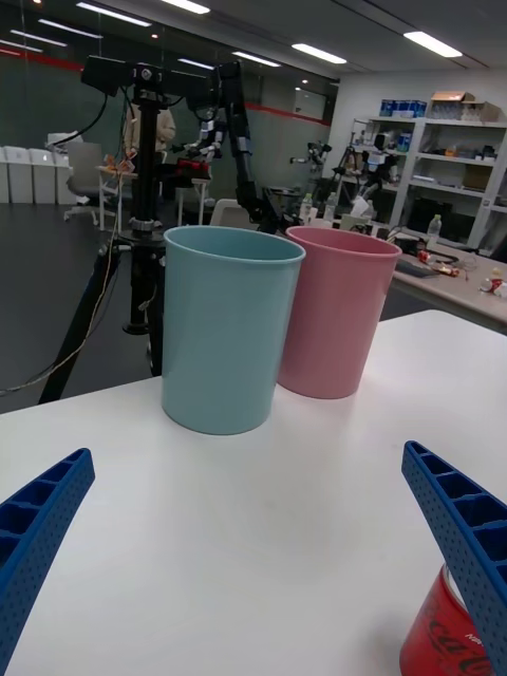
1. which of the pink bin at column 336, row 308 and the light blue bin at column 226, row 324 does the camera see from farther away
pink bin
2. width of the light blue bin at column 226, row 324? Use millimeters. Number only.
144
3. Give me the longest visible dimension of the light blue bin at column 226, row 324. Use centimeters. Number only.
27
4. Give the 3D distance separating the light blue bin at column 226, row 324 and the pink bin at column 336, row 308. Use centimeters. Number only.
18
